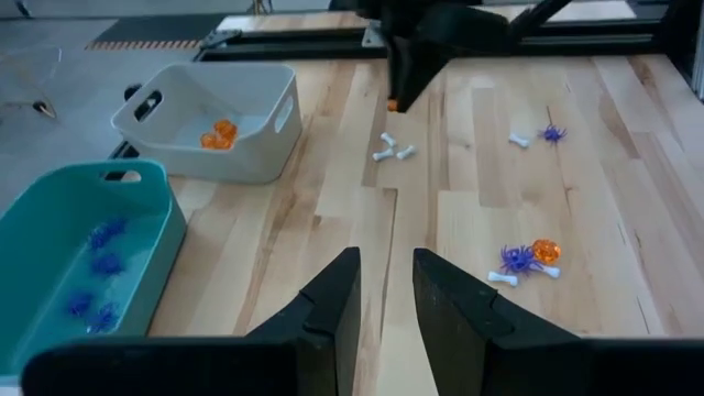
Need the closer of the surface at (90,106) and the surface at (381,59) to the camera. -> The surface at (381,59)
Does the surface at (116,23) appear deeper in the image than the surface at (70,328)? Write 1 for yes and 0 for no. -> 1
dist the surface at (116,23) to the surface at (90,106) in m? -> About 1.24 meters
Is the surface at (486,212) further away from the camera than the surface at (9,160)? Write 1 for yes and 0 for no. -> 0
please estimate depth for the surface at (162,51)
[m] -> About 2.57 meters
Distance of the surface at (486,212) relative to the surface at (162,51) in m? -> About 2.90 meters
